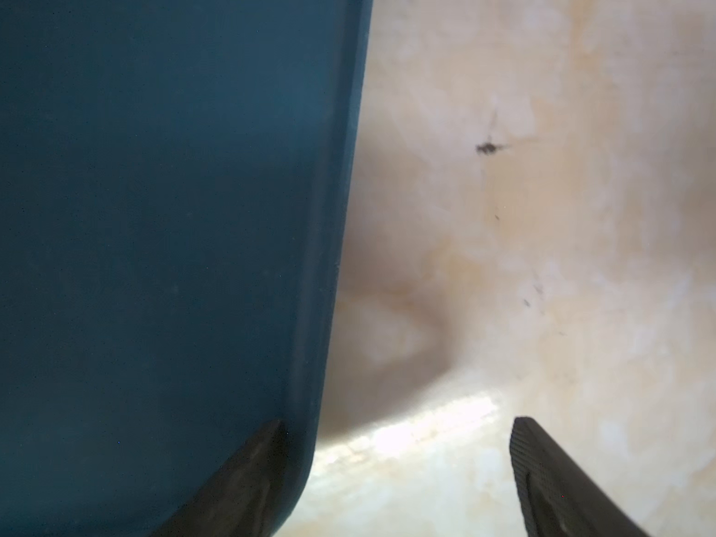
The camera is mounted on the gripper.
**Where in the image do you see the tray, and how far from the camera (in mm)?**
(x=141, y=239), 83 mm

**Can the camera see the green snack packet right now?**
Nope

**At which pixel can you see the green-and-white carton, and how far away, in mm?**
I can't tell, because I don't see any green-and-white carton.

